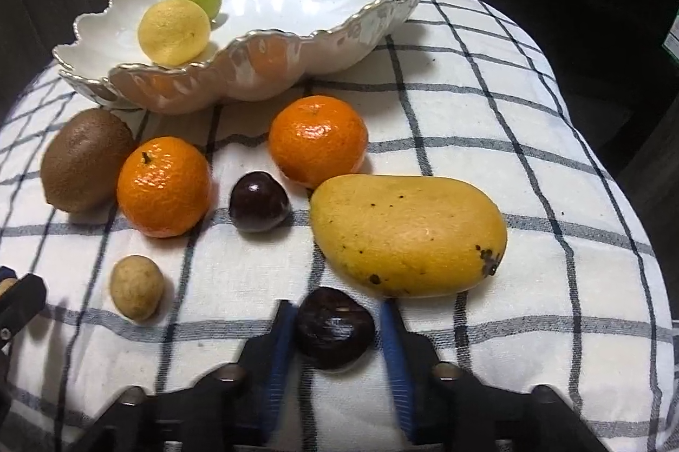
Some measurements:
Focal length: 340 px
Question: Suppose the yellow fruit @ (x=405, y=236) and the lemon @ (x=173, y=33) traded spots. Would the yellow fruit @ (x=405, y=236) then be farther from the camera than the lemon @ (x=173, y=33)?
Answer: yes

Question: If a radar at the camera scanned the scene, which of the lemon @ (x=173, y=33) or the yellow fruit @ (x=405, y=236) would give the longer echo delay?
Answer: the lemon

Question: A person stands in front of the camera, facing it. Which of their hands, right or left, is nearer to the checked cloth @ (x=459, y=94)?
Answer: left

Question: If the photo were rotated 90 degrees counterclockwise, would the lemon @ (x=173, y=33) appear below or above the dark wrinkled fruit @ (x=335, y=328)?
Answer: below

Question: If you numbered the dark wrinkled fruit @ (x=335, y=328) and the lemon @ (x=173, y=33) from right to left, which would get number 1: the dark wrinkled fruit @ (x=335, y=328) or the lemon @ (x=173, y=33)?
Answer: the dark wrinkled fruit

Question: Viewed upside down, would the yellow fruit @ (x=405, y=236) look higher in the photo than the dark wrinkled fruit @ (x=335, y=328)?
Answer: no

